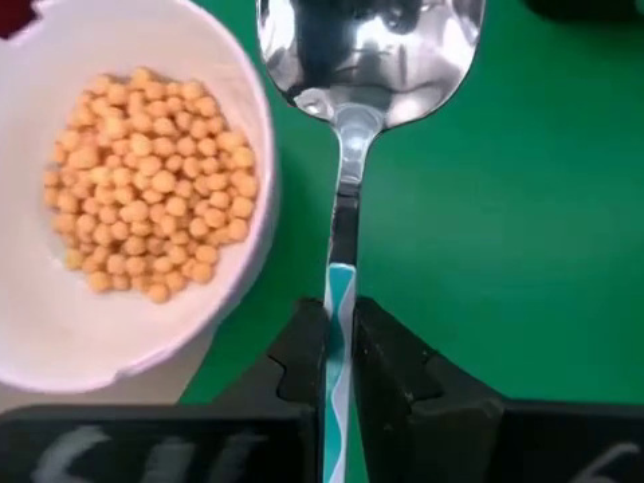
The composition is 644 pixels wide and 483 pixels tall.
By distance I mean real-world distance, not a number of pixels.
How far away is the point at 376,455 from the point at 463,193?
20.0 cm

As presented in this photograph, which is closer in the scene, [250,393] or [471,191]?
[250,393]

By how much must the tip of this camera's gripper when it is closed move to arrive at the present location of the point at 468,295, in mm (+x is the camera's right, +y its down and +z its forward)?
(78, 11, 137)

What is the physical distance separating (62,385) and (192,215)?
110mm

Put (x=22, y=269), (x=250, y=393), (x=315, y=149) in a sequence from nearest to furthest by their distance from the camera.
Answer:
(x=250, y=393) → (x=22, y=269) → (x=315, y=149)

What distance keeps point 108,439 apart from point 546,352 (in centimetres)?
24.7

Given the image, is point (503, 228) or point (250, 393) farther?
point (503, 228)

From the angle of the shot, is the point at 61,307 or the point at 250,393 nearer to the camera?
the point at 250,393

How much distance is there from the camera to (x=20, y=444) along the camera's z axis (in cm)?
3.2

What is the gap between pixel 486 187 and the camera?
255 mm

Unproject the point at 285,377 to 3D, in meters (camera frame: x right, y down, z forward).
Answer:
(-0.006, 0.021, 0.065)

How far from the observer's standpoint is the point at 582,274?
238 mm

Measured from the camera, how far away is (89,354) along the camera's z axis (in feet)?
0.657

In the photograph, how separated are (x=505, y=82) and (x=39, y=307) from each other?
29.1cm

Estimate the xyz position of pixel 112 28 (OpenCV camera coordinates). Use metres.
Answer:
(-0.109, -0.110, 0.216)

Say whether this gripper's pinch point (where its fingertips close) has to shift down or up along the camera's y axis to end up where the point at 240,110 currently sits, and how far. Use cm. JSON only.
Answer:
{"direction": "up", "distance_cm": 9.1}

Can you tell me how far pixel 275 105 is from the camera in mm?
287

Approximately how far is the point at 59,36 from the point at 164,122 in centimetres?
6.6

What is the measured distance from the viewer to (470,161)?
0.259 meters

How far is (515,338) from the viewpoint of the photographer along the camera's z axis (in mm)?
239

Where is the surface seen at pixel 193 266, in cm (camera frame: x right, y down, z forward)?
(-7.6, 1.5, 25.0)

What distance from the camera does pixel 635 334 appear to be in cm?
22.9

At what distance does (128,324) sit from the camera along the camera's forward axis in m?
0.230

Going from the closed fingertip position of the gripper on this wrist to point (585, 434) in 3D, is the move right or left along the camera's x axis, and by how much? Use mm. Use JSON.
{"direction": "right", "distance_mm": 17}

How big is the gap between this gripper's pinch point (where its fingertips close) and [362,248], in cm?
15.5

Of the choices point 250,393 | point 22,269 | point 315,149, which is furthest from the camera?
point 315,149

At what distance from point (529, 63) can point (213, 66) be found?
0.184 metres
